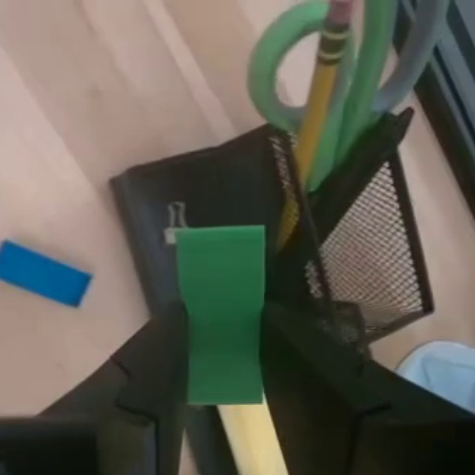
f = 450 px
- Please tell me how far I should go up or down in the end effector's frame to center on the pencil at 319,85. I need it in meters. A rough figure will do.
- up by 0.06 m
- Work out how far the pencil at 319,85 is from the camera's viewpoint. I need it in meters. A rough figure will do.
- about 0.15 m
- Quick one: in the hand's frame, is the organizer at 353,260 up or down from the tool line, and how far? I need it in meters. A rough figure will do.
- down by 0.02 m
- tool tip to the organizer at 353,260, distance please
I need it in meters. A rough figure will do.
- about 0.12 m
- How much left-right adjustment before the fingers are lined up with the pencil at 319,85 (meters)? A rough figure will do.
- right by 0.03 m
